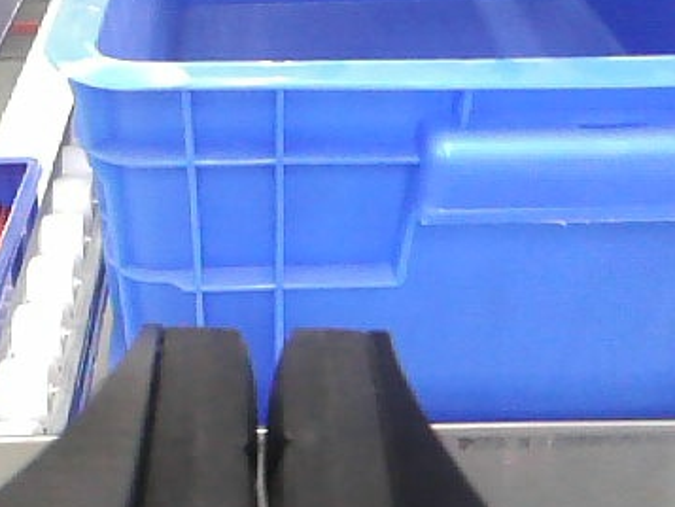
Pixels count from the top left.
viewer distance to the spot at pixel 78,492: 8.1 centimeters
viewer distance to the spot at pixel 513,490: 34.7 centimeters
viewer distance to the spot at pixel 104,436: 9.1 centimeters
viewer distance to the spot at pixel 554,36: 63.7 centimeters
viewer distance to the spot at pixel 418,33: 63.9 centimeters
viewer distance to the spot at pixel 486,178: 27.5 centimeters
